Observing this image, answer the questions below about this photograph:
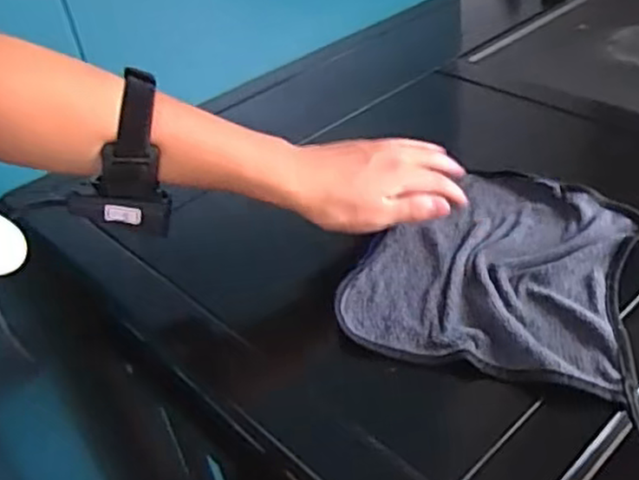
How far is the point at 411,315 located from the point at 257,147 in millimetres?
161

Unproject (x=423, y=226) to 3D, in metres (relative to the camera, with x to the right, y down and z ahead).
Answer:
(0.085, -0.011, 0.557)

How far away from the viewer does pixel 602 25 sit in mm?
882

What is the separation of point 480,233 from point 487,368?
136 millimetres

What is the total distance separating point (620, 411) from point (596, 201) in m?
0.205

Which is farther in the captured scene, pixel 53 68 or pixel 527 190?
pixel 527 190

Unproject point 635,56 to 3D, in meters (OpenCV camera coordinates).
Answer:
(0.378, -0.219, 0.806)

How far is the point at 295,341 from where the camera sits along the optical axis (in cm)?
55.9

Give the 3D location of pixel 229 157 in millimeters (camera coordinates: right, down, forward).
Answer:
(-61, -56, 475)

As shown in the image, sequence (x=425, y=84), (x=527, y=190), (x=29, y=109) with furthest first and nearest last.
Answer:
(x=425, y=84)
(x=527, y=190)
(x=29, y=109)

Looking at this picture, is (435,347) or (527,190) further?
(527,190)

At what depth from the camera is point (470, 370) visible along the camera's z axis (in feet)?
1.444

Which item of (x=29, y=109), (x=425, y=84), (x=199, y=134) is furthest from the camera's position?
(x=425, y=84)

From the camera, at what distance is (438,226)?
0.558 meters

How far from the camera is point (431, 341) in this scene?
18.02 inches

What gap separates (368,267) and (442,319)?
0.261 ft

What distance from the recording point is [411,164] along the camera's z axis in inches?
21.21

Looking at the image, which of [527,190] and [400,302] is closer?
[400,302]

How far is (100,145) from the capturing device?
44.5cm

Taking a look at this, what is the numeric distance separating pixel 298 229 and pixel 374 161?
0.135m

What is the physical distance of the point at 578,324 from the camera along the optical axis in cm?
45.3

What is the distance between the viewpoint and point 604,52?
820 mm

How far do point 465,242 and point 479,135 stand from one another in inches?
9.69
